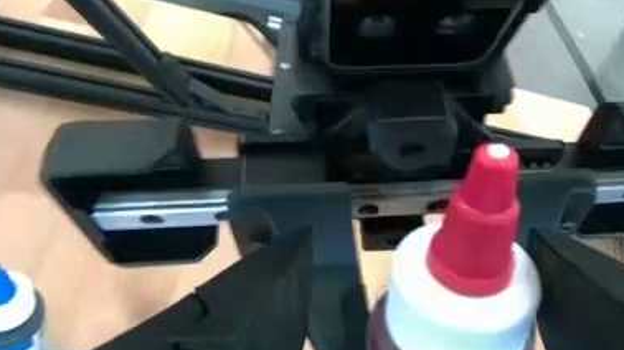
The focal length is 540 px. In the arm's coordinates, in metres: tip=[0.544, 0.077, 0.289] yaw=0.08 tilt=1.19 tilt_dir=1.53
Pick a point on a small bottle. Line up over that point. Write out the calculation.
Small bottle: at (2, 301)
Spot straight below the gripper: (427, 249)
Gap right in the picture: about -0.144 m
Gap up in the picture: about 0.077 m, ignoring height (the point only appears below the landing spot because of the viewpoint)
Picture right, in the arm's axes = (cos(yaw), sin(yaw)) = (cos(0.08), sin(0.08)) = (0.997, 0.080)
Picture up, in the arm's axes = (-sin(yaw), cos(yaw)) = (-0.080, 0.997)
Move = gap right * picture right + gap up * picture up = -0.144 * (0.997, 0.080) + 0.077 * (-0.080, 0.997) = (-0.150, 0.065) m
New position = tip + move = (0.544, 0.077) + (-0.150, 0.065) = (0.394, 0.142) m
Distance to move = sqrt((-0.150)^2 + 0.065^2) = 0.163 m
Lined up already (within 0.02 m)? 0.163 >= 0.02, so no
